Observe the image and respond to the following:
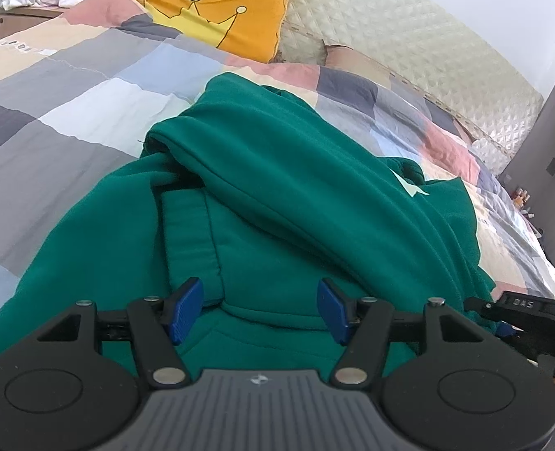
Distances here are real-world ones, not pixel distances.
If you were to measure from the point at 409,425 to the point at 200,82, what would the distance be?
1.922ft

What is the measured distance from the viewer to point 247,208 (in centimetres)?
23.6

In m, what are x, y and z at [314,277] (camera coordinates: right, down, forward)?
(0.028, 0.040, 0.230)

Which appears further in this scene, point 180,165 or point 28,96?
point 28,96

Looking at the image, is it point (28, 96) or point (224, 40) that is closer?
point (28, 96)

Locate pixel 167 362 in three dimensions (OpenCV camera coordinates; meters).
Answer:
(-0.026, 0.033, 0.065)

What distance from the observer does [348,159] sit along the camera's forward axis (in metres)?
0.287

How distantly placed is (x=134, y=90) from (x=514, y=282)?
81.9 centimetres

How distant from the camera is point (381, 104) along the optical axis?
748mm

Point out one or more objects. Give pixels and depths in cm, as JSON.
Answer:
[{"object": "orange crown pillow", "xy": [216, 17], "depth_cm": 75.3}, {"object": "quilted headboard", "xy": [405, 45], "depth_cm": 91.0}, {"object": "patchwork duvet", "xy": [34, 119], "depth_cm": 27.0}, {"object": "large green hoodie", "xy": [282, 184], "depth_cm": 23.8}]

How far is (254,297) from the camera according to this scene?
0.204 m

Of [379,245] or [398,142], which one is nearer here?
[379,245]

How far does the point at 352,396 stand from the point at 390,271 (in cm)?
19.2

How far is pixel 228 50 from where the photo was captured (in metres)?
0.754

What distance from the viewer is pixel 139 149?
1.036 ft

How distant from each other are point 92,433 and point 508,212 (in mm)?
1071

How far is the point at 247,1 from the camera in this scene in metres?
0.766

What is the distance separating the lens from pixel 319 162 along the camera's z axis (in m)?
0.260
